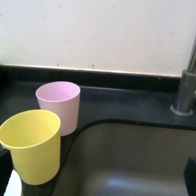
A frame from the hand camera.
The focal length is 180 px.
Q: Depth of the wall at (87,32) from the viewer? No need to be exact.
A: 46 centimeters
Q: the camera and the tap at (195,60) more than 50 centimeters apart?
A: no
Q: How far would I have to move to get from point (77,162) to the wall at (87,32) in a straight line? No need to be exact.
A: 32 centimeters
